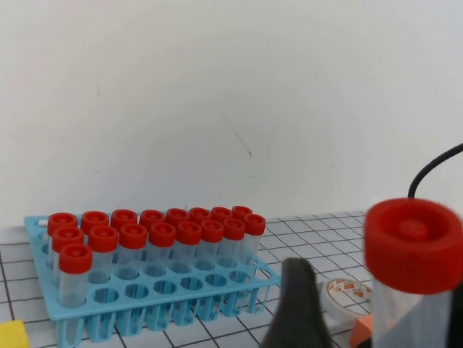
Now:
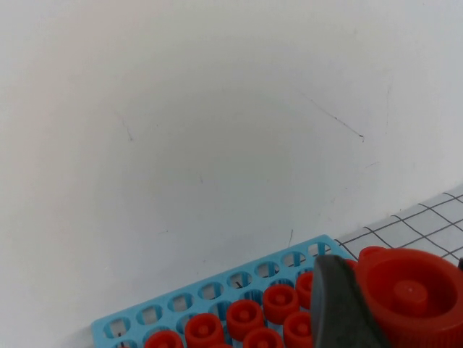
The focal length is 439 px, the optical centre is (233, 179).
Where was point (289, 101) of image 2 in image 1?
[209, 108]
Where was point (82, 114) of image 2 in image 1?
[72, 63]
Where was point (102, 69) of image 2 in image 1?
[96, 38]
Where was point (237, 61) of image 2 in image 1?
[184, 68]
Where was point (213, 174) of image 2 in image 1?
[145, 140]
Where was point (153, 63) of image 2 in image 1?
[130, 47]
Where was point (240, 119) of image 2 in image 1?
[174, 108]
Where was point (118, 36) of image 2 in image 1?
[114, 22]
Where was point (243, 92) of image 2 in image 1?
[182, 90]
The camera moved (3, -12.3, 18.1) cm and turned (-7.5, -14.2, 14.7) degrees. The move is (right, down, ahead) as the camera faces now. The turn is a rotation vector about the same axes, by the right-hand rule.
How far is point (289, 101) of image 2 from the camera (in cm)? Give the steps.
Same point in image 1: (209, 108)
Lens distortion: small
With the camera's turn undone = (209, 108) rotated by (7.5, 14.2, -14.7) degrees = (293, 41)
Parallax in y = 41 - 101 = -60 px
Pixels from centre = 41 - 179 = -138 px
Depth = (focal length * move down - pixels from centre * move ahead) / parallax = (439 * (-12.3) - (-138) * 18.1) / (-60) = (-5399.7 - (-2497.8)) / (-60) = -2901.9 / (-60) = 48.4 cm
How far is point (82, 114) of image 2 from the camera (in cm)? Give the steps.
Same point in image 1: (72, 63)
Lens distortion: small
With the camera's turn undone = (72, 63) rotated by (7.5, 14.2, -14.7) degrees = (153, 40)
Parallax in y = 40 - 114 = -74 px
Pixels from centre = 40 - 179 = -139 px
Depth = (focal length * move down - pixels from centre * move ahead) / parallax = (439 * (-12.3) - (-139) * 18.1) / (-74) = (-5399.7 - (-2515.9)) / (-74) = -2883.8 / (-74) = 39.0 cm
